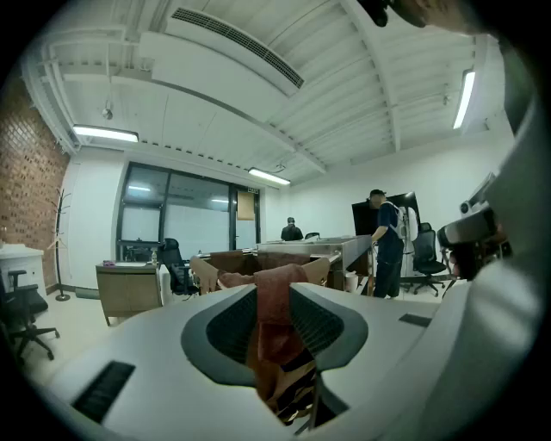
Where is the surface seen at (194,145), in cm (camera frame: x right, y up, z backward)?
(-169.0, 155.2, -225.7)

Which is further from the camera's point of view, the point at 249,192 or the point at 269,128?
the point at 249,192

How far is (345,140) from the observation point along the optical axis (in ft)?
7.734

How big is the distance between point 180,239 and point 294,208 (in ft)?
11.098

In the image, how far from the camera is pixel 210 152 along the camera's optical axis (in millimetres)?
2617

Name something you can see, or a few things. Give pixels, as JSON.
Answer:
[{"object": "ceiling strip lights", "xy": [105, 134]}, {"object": "cloth", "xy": [275, 328]}]

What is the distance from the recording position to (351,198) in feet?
9.912

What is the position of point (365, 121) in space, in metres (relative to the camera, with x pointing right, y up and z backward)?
(1.648, 1.785, -1.741)

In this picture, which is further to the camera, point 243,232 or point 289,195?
point 289,195

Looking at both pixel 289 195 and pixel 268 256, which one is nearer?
pixel 268 256

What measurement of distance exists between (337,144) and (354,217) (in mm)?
1659

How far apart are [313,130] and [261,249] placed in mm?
2509

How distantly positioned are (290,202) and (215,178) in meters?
2.511

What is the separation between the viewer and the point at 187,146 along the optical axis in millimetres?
2259

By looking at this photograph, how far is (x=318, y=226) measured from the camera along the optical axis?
3.633 meters

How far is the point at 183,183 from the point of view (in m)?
2.755

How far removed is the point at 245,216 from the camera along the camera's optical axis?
3872mm

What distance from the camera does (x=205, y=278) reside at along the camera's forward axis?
0.769 ft
